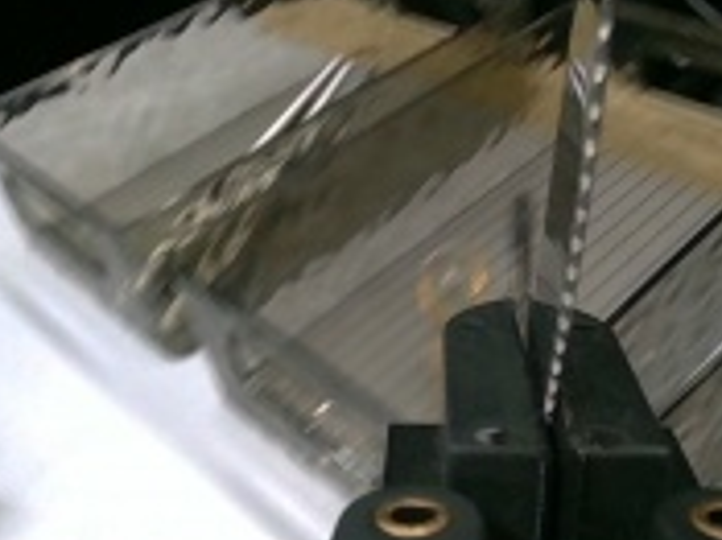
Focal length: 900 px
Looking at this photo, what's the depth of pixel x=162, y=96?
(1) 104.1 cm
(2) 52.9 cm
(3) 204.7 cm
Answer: 2
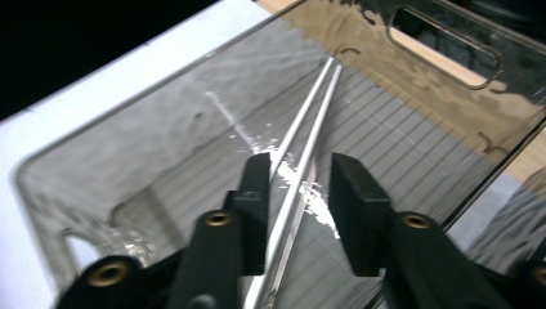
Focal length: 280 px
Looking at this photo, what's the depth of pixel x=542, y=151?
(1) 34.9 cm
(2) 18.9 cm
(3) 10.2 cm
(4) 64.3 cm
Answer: 2
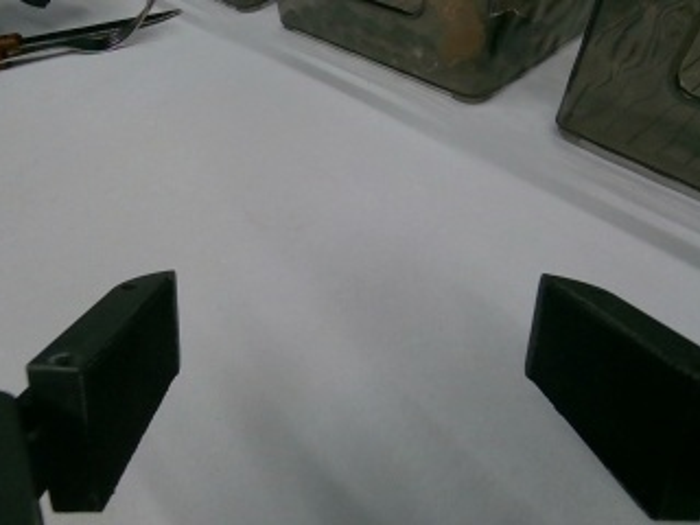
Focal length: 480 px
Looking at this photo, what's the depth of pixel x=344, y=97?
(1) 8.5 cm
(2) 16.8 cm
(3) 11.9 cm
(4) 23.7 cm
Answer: 4
